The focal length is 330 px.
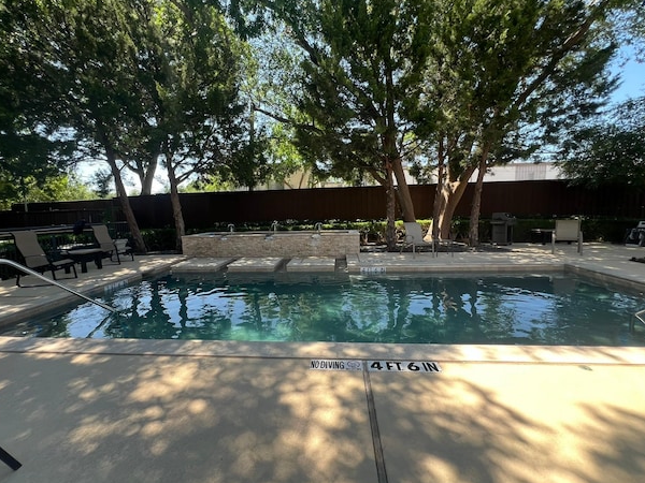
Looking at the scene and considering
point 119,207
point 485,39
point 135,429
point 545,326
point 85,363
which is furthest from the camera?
point 119,207

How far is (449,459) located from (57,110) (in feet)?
39.9

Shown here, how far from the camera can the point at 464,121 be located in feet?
28.3

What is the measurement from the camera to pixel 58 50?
30.0 ft

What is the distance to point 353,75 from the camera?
29.0 feet

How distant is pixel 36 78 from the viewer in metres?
8.80

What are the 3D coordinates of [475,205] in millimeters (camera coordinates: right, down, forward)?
(4968, -1172, 10683)

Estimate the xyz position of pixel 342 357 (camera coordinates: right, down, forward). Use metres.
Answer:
(0.19, 1.11, 3.13)

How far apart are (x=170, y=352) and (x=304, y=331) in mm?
1988

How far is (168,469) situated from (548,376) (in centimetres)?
290

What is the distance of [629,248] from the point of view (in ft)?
33.3

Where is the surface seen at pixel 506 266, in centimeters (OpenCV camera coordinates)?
(436, 60, 781)

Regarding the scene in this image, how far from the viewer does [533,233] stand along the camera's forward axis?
11999mm

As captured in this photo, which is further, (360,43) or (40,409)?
(360,43)

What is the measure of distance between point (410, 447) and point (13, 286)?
8.47 m

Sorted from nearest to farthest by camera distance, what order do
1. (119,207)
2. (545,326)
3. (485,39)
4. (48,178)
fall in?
(545,326) < (485,39) < (48,178) < (119,207)

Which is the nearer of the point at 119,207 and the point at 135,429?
the point at 135,429

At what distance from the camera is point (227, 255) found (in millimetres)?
10362

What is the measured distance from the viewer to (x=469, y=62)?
28.0 ft

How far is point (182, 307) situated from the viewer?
19.7 ft

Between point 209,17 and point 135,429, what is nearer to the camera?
point 135,429

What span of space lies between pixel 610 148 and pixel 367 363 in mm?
11379

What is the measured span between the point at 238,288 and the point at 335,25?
7025mm
